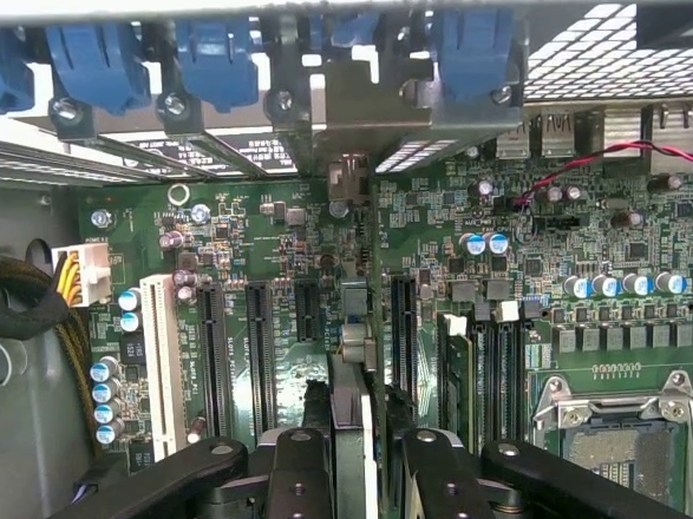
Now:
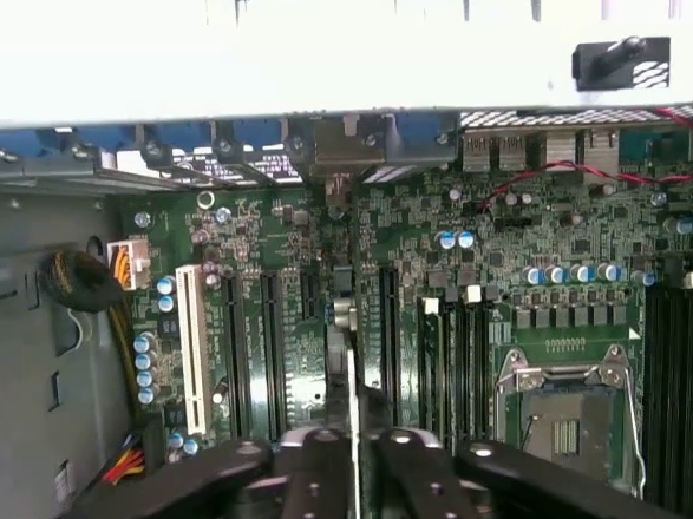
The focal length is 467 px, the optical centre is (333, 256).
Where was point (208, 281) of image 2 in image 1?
[181, 294]
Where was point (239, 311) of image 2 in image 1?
[219, 331]
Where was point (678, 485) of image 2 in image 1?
out of view
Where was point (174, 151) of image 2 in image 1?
[97, 113]
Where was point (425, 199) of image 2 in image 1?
[448, 194]
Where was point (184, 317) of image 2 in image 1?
[151, 339]
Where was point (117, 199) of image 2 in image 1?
[71, 194]
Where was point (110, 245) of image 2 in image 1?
[56, 251]
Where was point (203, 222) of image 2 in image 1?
[176, 222]
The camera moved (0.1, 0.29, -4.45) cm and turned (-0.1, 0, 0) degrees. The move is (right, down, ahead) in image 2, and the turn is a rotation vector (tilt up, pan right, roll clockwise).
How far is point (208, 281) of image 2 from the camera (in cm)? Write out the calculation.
Match in image 1: (181, 294)
Lens distortion: small
Corrected for the turn = (181, 294) rotated by (0.1, 0, 0) degrees = (181, 293)
Parallax in x = 181 - 208 = -27 px
Pixels from centre = 181 - 333 = -152 px
Depth = (focal length * move right - pixels from centre * move ahead) / parallax = (467 * 0.1 - (-152) * (-4.45)) / (-27) = (46.7 - 676.4) / (-27) = -629.7 / (-27) = 23.3 cm
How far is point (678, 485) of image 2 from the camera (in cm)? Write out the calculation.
Match in image 1: out of view, so can't triangulate
Estimated depth ~ 25.6 cm
